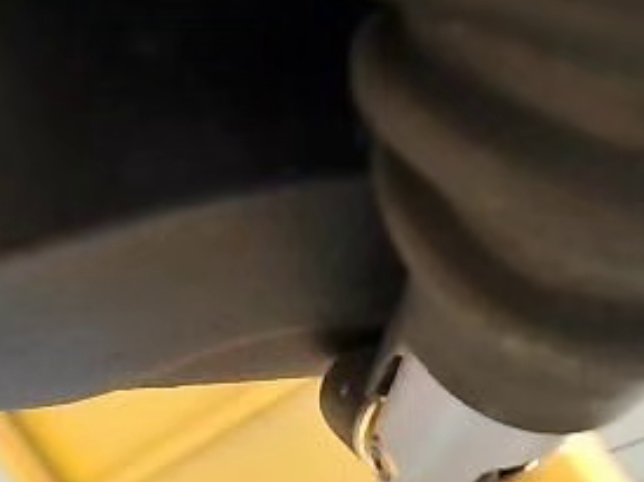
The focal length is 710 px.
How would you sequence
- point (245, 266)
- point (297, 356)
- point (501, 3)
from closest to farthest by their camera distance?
point (501, 3), point (245, 266), point (297, 356)

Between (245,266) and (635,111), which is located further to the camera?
(245,266)

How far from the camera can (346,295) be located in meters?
0.096

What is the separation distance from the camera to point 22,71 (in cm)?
6.6

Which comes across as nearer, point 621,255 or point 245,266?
point 621,255

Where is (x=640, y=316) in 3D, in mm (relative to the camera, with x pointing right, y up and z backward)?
(28, -7, -66)

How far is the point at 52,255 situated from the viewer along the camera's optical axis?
67mm

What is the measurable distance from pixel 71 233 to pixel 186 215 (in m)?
0.011

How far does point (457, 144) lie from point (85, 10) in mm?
36

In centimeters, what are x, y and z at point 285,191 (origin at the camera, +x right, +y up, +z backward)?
(-0.4, 0.5, -7.0)

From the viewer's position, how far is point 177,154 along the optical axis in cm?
6.9

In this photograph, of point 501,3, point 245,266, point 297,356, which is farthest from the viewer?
point 297,356

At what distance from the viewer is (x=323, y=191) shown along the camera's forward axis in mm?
72

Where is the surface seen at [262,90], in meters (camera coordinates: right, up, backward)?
(-0.006, 0.015, -0.071)

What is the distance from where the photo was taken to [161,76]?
68mm

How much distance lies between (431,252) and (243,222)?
0.76 inches

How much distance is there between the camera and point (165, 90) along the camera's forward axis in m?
0.068

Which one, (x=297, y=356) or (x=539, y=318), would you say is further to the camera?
(x=297, y=356)

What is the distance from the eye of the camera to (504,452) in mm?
90

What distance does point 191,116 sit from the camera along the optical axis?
0.069 meters
